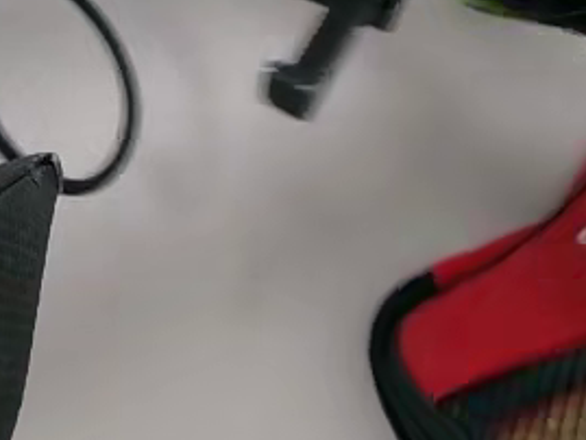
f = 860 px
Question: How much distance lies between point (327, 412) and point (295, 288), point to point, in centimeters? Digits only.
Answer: 4.4

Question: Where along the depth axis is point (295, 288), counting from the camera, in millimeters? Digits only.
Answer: 299

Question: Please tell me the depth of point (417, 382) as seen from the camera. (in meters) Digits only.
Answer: 0.280

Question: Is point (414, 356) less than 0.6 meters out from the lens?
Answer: Yep

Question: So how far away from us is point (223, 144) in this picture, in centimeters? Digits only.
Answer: 33.1

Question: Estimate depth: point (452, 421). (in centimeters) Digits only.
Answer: 27.3

